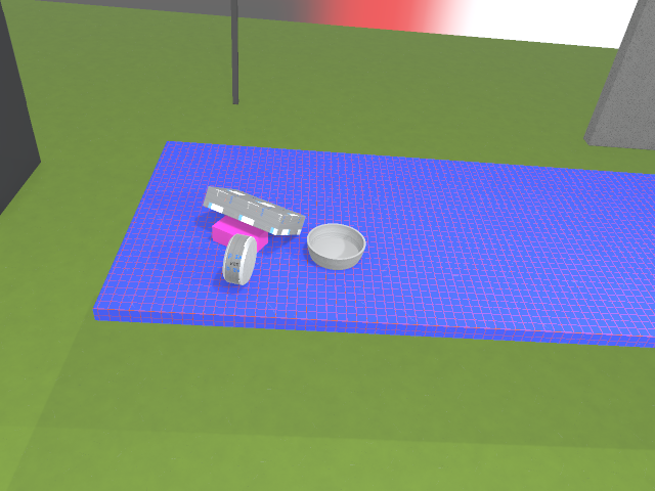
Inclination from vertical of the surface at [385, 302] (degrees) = 90
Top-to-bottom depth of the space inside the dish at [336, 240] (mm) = 27
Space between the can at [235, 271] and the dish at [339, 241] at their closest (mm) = 98
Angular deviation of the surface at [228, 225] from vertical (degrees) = 90
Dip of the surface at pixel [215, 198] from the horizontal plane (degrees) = 59
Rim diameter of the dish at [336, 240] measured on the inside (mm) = 103
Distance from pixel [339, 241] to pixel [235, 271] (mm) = 245
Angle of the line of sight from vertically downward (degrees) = 52
